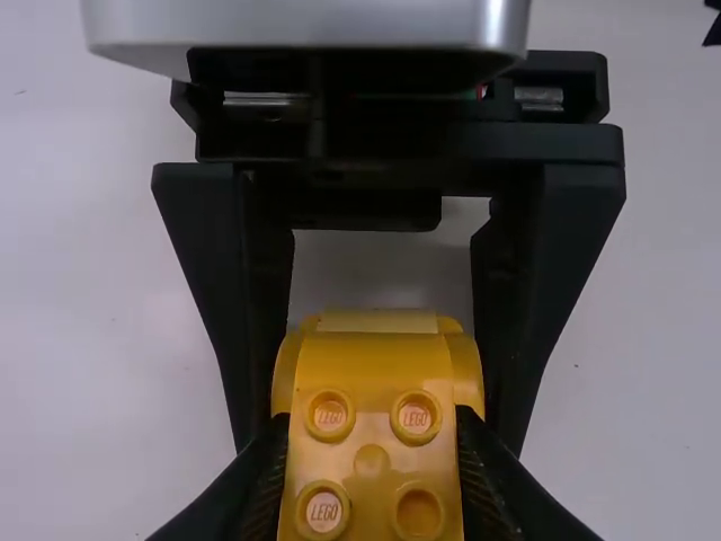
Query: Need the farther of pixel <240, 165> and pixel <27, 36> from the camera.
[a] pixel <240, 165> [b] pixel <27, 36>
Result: b
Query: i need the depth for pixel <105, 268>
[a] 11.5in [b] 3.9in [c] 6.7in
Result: c
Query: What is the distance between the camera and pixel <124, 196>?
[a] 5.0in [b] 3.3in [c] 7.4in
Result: c
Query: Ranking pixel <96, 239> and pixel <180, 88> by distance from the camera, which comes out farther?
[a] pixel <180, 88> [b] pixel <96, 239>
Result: b
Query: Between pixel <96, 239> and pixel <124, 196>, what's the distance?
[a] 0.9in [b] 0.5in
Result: a
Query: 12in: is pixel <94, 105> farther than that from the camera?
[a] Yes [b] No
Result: b
